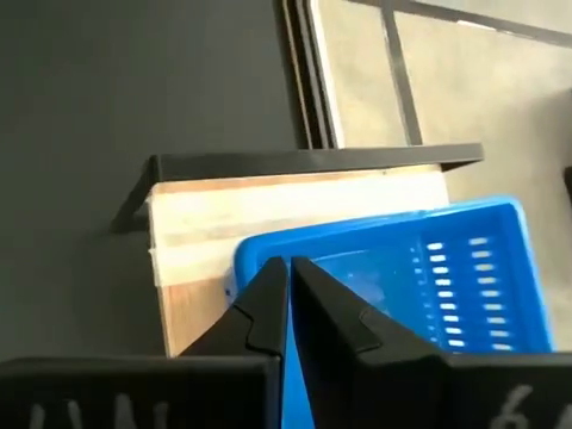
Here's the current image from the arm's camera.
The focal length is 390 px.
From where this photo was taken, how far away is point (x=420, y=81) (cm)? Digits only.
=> 170.1
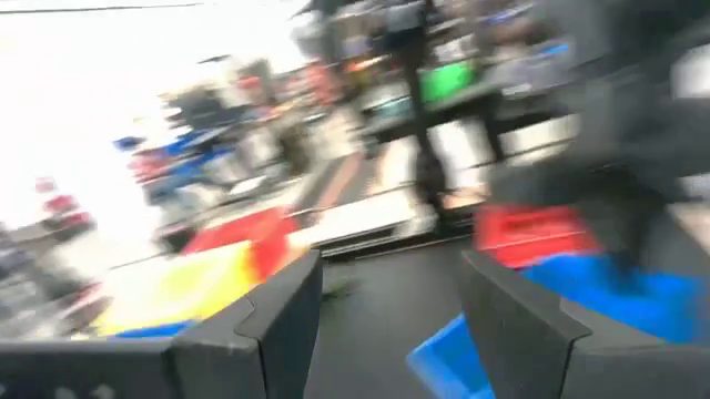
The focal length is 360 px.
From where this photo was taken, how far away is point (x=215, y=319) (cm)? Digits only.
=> 6.5
